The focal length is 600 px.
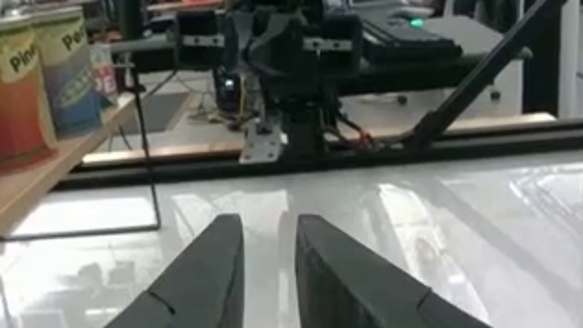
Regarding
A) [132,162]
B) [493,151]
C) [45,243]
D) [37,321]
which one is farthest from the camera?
[132,162]

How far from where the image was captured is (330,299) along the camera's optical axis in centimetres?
8.4

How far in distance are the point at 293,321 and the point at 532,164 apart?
1.313 ft

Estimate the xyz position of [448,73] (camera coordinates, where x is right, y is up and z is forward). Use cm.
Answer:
(27.4, 16.2, 110.0)

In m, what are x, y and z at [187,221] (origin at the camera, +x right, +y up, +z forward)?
(-0.115, -0.063, 0.653)

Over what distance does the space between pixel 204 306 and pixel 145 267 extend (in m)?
0.51

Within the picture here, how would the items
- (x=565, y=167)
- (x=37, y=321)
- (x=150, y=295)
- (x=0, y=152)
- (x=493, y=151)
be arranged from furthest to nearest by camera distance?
(x=493, y=151) > (x=565, y=167) > (x=37, y=321) > (x=0, y=152) > (x=150, y=295)

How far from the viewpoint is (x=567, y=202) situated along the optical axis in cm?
61.7

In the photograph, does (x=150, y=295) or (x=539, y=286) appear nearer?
(x=150, y=295)

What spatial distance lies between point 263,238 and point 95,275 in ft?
0.54

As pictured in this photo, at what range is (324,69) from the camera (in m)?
0.60

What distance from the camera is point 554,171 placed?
70.0cm

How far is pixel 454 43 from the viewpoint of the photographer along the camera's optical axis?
108.2cm

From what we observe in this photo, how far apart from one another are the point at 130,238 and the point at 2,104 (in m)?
0.28

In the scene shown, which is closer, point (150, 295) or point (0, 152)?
point (150, 295)

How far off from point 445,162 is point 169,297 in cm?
71.3

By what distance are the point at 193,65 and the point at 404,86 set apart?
1.932 feet

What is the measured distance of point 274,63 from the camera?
55.1cm

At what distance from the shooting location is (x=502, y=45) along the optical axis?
0.72m

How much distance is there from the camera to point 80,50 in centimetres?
44.8

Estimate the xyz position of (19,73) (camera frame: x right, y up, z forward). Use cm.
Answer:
(-17.5, 5.8, 36.6)

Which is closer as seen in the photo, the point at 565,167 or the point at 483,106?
the point at 565,167

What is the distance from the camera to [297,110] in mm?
769
